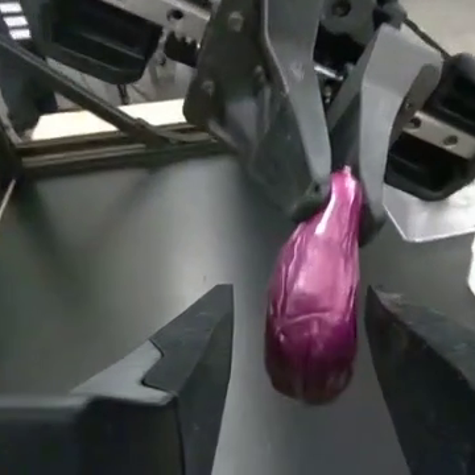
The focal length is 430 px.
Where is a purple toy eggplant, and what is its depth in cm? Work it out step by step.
Location: (314, 317)
Endpoints: (309, 402), (315, 213)
Size in pixels = sqrt((315 - 309)**2 + (402 - 213)**2) = 189 px
Actual size ~ 4.3 cm
Depth = focal length * actual size / size in pixels = 430 * 4.3 / 189 = 9.8 cm
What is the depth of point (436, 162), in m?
0.20
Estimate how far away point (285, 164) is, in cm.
11.1
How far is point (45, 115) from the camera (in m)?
0.75
